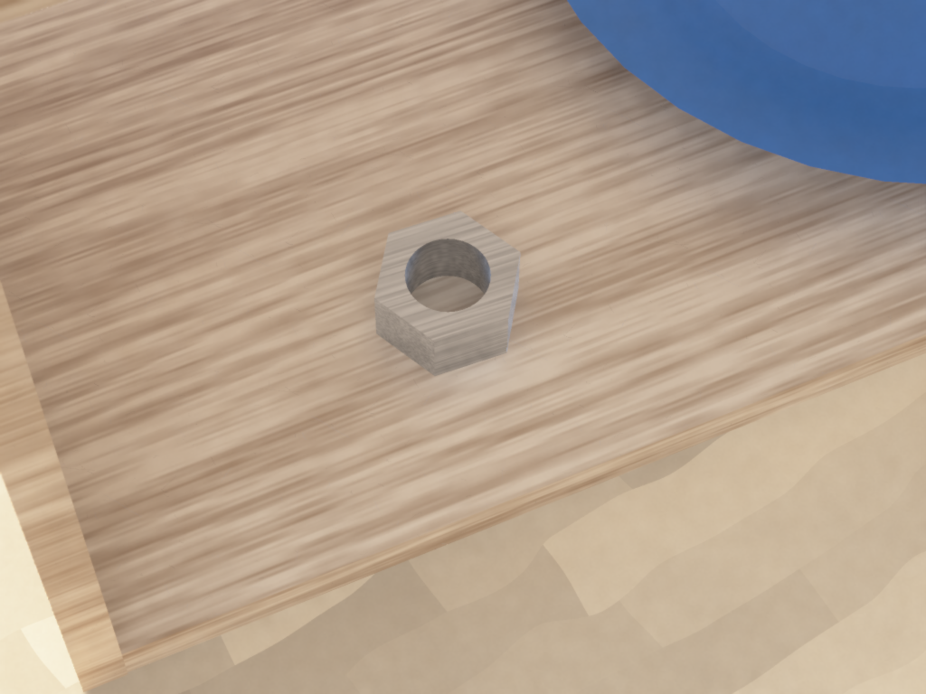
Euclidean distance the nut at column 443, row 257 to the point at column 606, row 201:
47 millimeters
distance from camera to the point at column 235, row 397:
545 millimeters
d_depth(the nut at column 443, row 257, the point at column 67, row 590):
81 millimeters
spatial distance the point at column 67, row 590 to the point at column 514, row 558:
113 millimeters
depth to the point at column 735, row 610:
530 millimeters
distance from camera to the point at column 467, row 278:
561 millimeters
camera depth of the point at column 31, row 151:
579 millimeters
